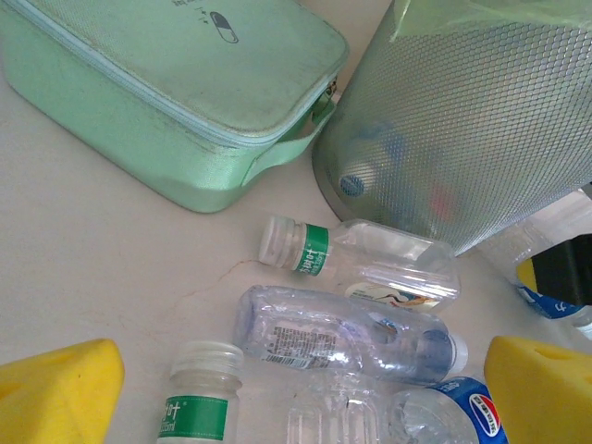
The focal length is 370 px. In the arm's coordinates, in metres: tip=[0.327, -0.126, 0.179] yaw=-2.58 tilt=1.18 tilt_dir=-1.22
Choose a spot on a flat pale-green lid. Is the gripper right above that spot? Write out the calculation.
Flat pale-green lid: pixel (185, 93)
Going straight down, the gripper lands at: (197, 428)
Error right in the picture ≈ -0.050 m
Error up in the picture ≈ 0.185 m
Picture right, in the arm's axes = (cos(yaw), sin(yaw)) = (cos(-2.58), sin(-2.58)) = (-0.846, -0.533)
Picture up, in the arm's axes = (-sin(yaw), cos(yaw)) = (0.533, -0.846)
Move = error right * picture right + error up * picture up = -0.050 * (-0.846, -0.533) + 0.185 * (0.533, -0.846) = (0.141, -0.130) m
New position = tip + move = (0.327, -0.126) + (0.141, -0.130) = (0.468, -0.256) m
Distance to move = sqrt(0.141^2 + (-0.130)^2) = 0.192 m
Lined up (within 0.02 m)? 0.192 >= 0.02, so no
